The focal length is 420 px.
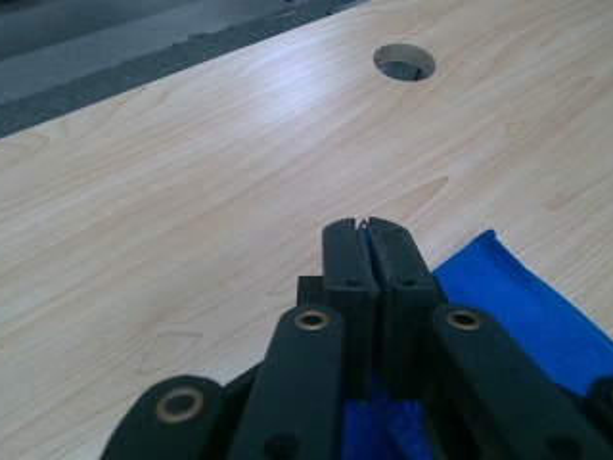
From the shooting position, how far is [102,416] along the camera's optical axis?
0.584ft

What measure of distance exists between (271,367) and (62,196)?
0.752 feet

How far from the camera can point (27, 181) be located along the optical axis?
0.248 metres

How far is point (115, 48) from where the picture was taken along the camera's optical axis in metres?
1.280

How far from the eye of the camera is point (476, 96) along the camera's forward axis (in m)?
0.302

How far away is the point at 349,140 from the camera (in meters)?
0.273

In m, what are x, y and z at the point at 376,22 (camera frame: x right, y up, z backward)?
(0.060, 0.179, -0.354)

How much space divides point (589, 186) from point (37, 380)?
1.049ft

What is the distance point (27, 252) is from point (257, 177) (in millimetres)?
129

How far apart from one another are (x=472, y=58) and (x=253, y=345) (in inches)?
11.10

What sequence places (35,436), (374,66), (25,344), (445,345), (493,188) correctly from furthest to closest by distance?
(374,66)
(493,188)
(25,344)
(35,436)
(445,345)

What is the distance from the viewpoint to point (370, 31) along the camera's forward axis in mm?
345

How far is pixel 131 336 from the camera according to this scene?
0.649 ft

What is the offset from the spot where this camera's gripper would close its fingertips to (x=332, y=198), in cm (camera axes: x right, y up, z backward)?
(0.2, 2.6, -13.3)

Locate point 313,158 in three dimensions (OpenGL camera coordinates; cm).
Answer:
(0.4, 4.5, -26.4)

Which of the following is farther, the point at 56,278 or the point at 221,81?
the point at 221,81

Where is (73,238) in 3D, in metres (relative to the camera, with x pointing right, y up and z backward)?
(-0.125, -0.005, -0.227)

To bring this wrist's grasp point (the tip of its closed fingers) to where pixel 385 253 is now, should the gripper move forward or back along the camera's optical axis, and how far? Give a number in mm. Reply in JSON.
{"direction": "back", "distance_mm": 18}

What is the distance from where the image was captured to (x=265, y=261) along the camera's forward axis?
0.727ft

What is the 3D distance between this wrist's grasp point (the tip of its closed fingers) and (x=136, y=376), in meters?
0.129

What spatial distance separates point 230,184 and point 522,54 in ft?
0.869

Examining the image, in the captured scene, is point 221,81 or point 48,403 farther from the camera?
point 221,81

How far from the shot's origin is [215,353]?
0.194 meters

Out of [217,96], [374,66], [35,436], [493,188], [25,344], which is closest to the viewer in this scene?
[35,436]

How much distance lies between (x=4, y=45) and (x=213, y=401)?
161.4cm

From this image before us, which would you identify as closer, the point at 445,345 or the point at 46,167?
the point at 445,345

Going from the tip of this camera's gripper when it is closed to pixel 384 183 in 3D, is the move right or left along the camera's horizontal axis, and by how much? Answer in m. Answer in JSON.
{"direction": "right", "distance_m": 0.035}
